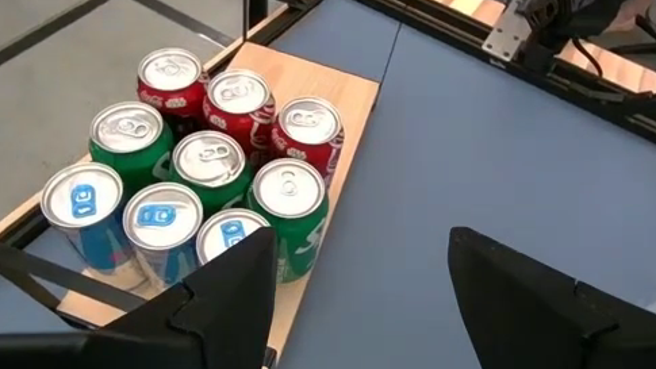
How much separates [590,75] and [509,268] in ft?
2.561

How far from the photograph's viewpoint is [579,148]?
0.651 metres

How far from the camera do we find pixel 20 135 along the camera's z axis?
1399 millimetres

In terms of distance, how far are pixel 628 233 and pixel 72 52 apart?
1.808m

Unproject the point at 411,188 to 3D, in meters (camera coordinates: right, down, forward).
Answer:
(0.107, 0.005, 0.563)

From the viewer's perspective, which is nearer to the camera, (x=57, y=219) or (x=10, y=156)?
(x=57, y=219)

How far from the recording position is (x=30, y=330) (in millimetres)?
405

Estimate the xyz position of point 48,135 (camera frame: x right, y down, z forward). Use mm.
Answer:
(-920, -160, 1412)

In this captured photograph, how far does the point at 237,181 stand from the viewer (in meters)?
0.334

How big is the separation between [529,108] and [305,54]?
361 mm

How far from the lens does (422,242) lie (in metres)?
0.523

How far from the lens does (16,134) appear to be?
140.0 cm

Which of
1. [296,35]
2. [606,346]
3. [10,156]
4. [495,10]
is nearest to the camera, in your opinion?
[606,346]

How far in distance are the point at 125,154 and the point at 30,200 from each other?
0.693 feet

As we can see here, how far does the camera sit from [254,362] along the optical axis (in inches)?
3.38

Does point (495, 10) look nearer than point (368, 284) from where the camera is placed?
No

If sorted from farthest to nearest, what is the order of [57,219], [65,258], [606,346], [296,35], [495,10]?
[495,10]
[296,35]
[65,258]
[57,219]
[606,346]

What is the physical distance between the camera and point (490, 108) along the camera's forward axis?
66.8 centimetres

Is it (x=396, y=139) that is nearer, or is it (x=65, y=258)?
(x=65, y=258)

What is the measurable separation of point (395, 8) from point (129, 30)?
137.7 cm

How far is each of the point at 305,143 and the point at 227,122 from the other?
7.0 centimetres

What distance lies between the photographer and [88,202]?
0.289m

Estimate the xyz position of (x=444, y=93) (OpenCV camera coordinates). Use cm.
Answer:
(17.9, -14.0, 67.2)
